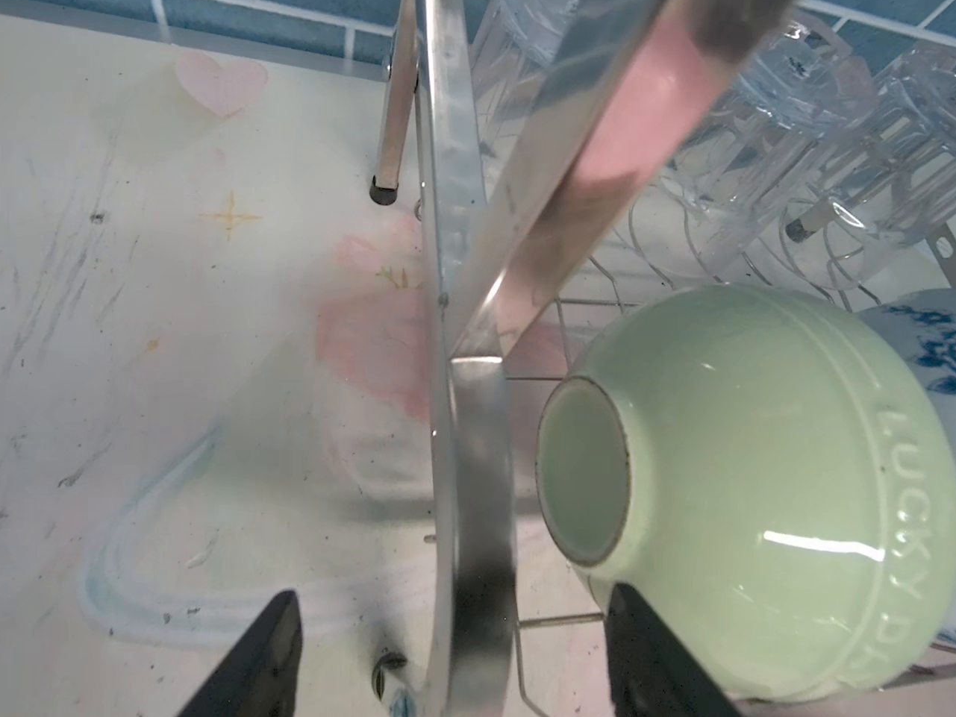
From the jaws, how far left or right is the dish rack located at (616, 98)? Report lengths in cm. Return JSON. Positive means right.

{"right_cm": 1.7}

